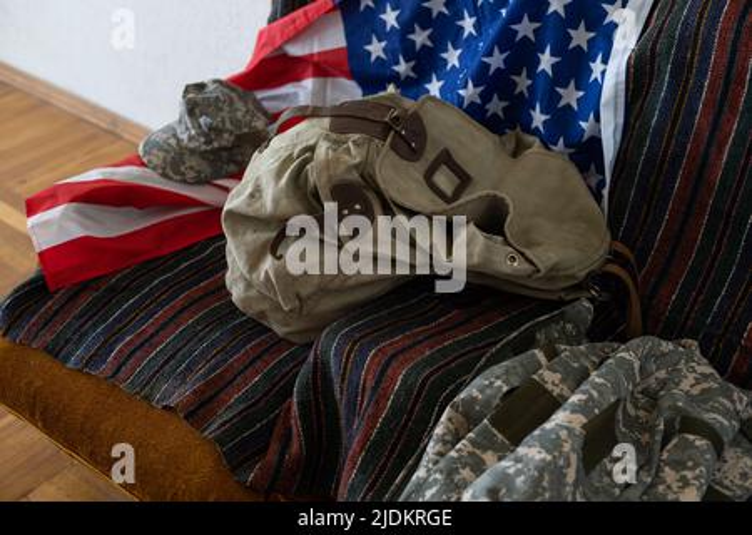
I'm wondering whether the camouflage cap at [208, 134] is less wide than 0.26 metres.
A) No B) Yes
B)
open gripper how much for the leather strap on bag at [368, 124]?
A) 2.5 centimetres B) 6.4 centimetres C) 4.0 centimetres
C)
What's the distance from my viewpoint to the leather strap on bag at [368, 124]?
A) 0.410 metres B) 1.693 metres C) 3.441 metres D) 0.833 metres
B)
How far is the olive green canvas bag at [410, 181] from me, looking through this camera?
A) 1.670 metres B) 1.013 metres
A)
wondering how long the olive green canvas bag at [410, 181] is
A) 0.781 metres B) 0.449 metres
B)
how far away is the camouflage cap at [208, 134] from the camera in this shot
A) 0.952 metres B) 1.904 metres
B)
